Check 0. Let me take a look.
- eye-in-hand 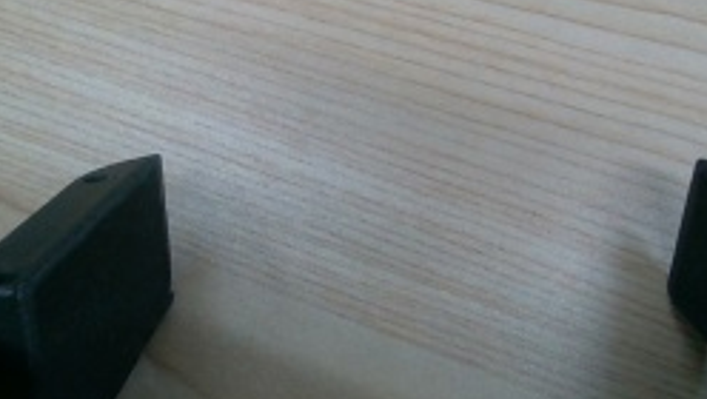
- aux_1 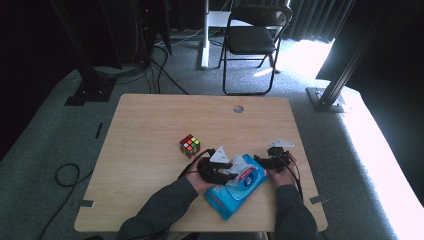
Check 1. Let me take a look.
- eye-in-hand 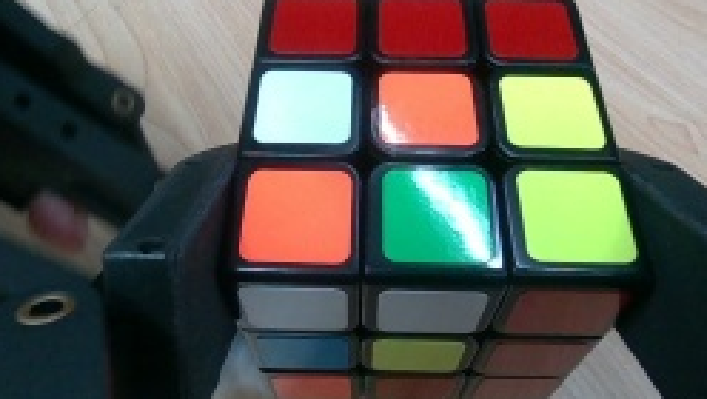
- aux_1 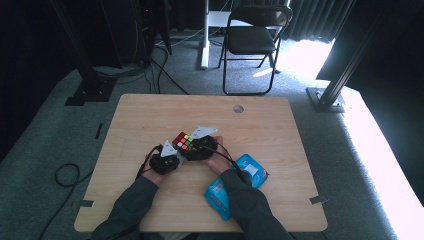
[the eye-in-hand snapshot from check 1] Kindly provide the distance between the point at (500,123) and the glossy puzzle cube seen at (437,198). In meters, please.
0.016 m
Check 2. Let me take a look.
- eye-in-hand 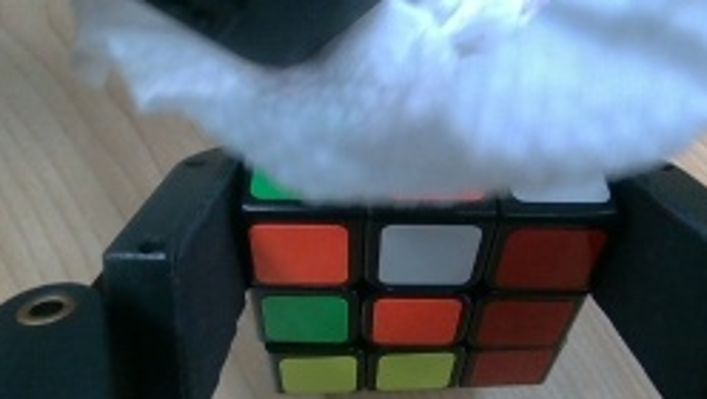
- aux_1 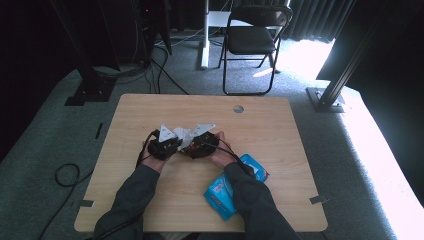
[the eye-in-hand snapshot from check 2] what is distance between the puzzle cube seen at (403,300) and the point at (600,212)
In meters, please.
0.031 m
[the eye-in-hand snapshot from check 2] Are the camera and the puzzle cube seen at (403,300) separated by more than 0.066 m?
yes
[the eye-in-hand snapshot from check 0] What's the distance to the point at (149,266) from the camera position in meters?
0.086 m
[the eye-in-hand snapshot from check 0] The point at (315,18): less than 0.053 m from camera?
no
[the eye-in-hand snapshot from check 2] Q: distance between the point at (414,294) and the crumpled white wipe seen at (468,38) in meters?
0.038 m
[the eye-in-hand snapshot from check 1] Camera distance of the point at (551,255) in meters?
0.080 m
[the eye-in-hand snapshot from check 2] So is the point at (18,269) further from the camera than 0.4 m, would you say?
no
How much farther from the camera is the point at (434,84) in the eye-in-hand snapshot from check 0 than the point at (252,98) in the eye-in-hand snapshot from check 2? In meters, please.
0.028 m
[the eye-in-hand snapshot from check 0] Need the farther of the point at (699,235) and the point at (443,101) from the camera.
the point at (443,101)
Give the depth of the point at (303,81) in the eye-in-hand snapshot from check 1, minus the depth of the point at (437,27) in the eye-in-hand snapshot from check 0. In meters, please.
-0.029 m
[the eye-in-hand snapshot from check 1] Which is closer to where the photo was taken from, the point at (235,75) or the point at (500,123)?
the point at (500,123)
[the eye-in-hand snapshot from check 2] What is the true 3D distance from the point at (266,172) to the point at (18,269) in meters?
0.108 m
